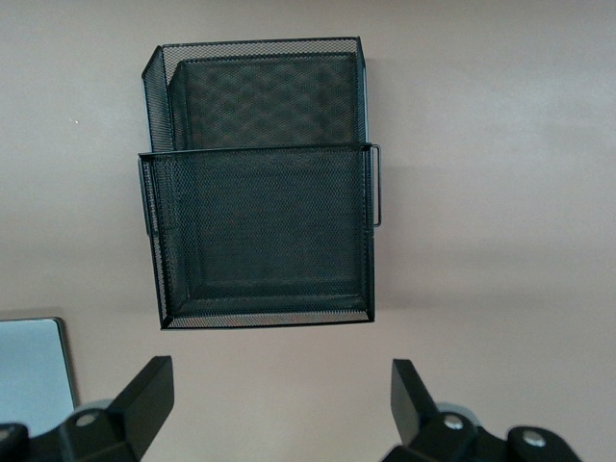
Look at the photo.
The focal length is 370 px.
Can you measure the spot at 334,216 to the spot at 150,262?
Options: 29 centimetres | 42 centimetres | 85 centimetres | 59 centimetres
29 centimetres
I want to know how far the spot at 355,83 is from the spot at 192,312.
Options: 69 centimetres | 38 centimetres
38 centimetres
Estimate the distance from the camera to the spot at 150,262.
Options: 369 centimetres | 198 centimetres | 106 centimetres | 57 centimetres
57 centimetres
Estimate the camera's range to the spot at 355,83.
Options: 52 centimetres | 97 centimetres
52 centimetres
